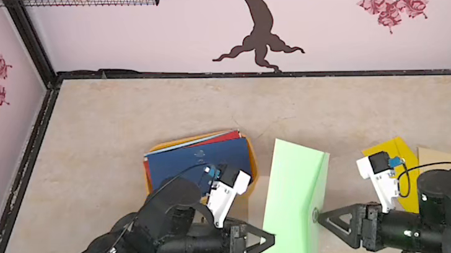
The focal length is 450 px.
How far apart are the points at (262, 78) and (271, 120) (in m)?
0.16
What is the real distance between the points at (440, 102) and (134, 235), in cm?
92.6
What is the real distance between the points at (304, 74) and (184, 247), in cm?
76.9
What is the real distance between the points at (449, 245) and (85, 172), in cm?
78.9
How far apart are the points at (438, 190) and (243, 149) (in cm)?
49.7
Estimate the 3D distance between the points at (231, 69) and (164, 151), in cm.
37.0
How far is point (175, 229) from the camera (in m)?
0.57
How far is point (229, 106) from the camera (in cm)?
117.0
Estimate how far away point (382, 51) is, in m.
1.22
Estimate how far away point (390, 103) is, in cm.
118.3
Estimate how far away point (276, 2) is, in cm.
112.8
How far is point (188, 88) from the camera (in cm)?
121.8
